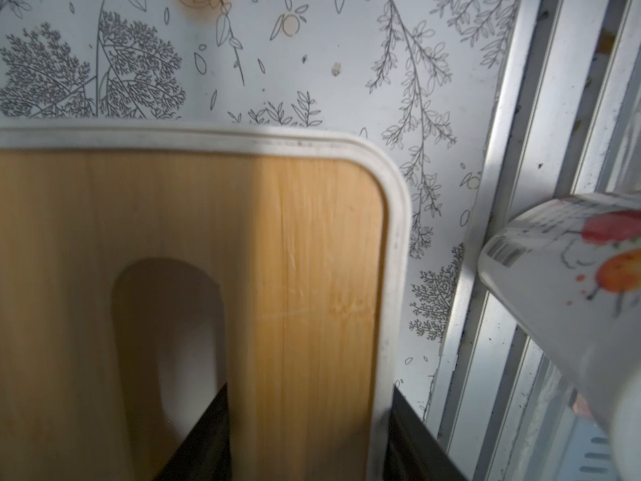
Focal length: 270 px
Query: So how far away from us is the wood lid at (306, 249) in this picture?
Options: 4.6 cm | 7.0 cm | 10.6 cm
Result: 7.0 cm
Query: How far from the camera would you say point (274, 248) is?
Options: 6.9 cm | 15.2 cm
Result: 6.9 cm
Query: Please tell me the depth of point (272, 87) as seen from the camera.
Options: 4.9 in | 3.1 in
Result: 4.9 in
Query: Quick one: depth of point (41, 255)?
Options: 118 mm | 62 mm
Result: 62 mm
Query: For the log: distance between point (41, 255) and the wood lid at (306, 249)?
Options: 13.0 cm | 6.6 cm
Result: 6.6 cm
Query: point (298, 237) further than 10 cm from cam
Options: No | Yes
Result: No
